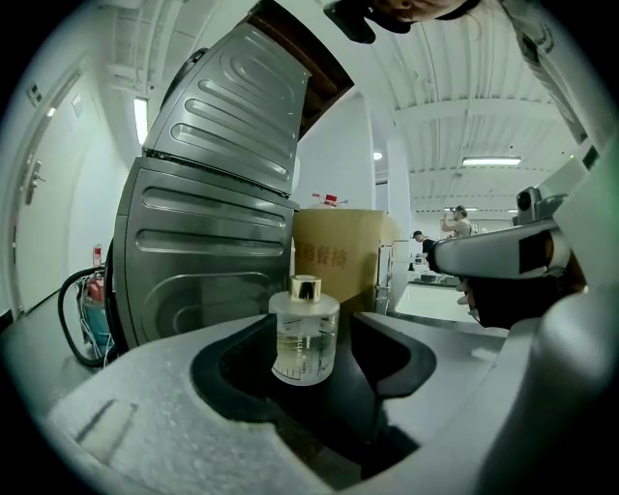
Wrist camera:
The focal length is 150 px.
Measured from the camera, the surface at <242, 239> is 331 mm away.
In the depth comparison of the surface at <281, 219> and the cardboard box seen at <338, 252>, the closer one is the surface at <281, 219>.
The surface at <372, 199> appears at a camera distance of 944 mm.
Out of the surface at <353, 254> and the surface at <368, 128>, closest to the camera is the surface at <353, 254>.
